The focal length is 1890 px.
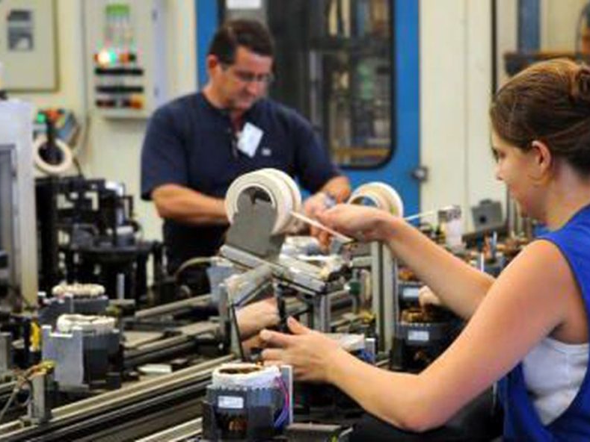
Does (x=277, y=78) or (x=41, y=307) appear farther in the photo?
(x=277, y=78)

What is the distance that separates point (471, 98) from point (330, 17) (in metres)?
0.69

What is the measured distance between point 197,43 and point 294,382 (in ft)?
14.8

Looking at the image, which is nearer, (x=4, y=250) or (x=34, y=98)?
(x=4, y=250)

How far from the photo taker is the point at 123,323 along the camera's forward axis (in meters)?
3.78

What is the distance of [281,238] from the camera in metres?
3.06

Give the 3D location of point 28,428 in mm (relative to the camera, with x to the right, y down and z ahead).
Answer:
(-381, 297, 2694)

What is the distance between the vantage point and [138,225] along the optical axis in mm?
5453

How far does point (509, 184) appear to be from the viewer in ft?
8.35

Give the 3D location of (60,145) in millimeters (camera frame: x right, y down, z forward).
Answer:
(-665, -213, 5345)

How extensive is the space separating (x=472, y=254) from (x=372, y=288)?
0.46 m

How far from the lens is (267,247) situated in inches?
118

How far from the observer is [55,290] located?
137 inches

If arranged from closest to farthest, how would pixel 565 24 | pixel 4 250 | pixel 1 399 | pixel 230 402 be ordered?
pixel 230 402
pixel 1 399
pixel 4 250
pixel 565 24

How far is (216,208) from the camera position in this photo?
16.8ft

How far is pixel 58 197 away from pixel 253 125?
760 millimetres

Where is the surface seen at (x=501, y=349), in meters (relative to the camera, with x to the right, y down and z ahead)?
(0.26, 0.16, 2.39)

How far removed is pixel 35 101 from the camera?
25.0 ft

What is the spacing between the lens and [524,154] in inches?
98.1

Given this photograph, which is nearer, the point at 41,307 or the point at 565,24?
the point at 41,307

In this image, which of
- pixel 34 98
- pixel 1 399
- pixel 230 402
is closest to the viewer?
pixel 230 402

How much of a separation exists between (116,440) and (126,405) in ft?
0.71

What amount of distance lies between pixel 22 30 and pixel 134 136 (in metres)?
0.68
